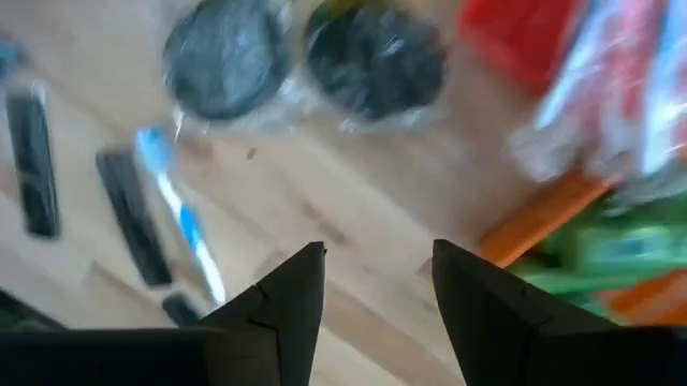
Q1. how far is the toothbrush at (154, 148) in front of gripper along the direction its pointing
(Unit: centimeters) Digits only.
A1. 15.8

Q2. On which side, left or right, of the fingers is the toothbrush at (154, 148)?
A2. left

